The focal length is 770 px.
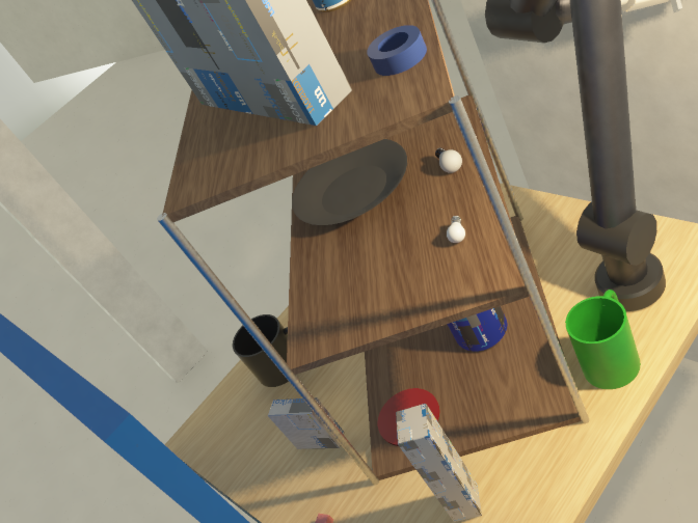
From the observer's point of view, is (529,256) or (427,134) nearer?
(427,134)

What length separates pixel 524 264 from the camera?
0.781 metres

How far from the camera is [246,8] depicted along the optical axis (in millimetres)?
650

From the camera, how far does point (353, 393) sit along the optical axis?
46.20 inches

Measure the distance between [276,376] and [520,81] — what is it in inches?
31.75

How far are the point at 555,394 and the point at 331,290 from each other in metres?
0.332

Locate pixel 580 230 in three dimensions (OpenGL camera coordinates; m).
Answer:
(0.311, 0.041, -1.017)

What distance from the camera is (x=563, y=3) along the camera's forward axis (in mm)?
967

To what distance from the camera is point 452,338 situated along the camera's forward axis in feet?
3.771

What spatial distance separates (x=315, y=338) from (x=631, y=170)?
0.443 m

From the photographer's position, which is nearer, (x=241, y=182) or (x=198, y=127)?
(x=241, y=182)

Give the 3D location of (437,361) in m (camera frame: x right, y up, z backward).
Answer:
(0.132, -0.149, -1.131)

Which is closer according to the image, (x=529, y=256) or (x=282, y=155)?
(x=282, y=155)

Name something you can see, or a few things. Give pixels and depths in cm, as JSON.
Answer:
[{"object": "bulb", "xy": [455, 230], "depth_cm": 89.5}, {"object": "plate", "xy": [349, 184], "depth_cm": 108.5}, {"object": "box", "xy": [302, 424], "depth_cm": 108.5}]

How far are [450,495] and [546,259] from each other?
0.441 m

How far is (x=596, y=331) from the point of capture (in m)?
1.016

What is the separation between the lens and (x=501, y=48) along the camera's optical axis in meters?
1.542

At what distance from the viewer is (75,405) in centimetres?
46.2
